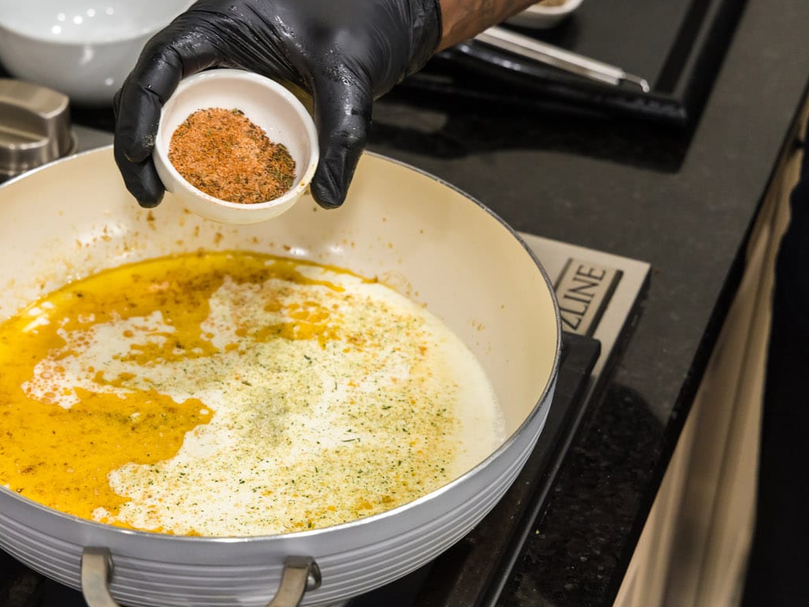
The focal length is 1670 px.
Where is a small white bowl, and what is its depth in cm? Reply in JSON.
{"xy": [258, 111], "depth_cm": 78.3}
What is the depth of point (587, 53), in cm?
101.9
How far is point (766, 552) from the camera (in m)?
1.053
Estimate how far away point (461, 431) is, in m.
0.776
